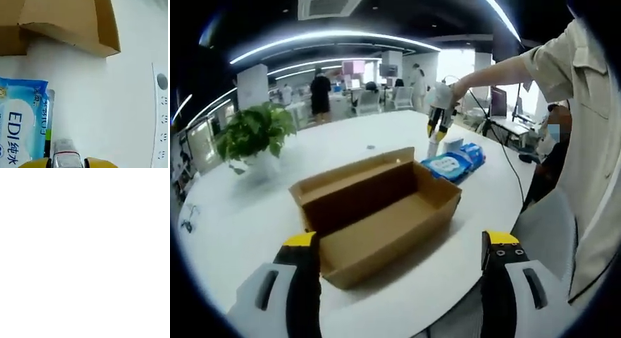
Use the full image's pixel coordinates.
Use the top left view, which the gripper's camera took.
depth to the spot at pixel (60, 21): 0.188 m
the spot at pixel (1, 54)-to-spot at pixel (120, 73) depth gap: 0.057 m
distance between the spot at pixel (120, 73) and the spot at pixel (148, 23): 0.205 m
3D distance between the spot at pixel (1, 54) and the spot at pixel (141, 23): 0.340 m
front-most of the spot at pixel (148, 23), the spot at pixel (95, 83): the spot at pixel (95, 83)
